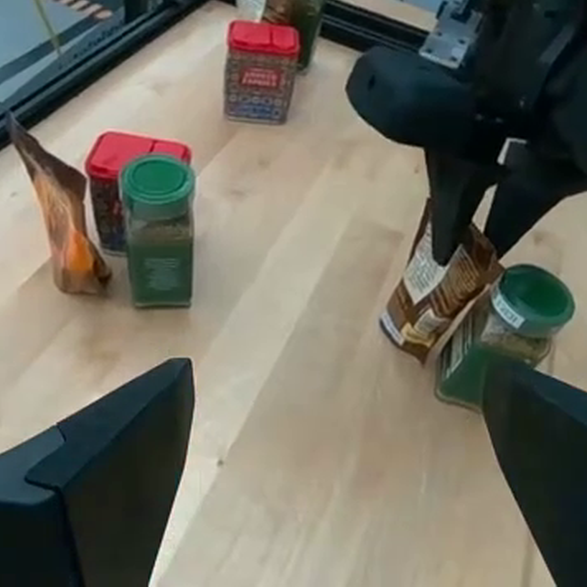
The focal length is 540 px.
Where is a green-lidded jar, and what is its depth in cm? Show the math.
Pixel: (157, 177)
Opposite edges: (127, 230), (193, 230)
Size in the image = 193 − 127 = 66 px
Real size ≈ 3.9 cm
Distance = focal length × real size / size in the image = 540 × 3.9 / 66 = 31.9 cm
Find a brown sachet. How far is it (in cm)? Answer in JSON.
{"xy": [436, 291], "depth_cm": 34.8}
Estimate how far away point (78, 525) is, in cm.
6.2
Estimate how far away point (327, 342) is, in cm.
38.9
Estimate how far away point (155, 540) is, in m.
0.086
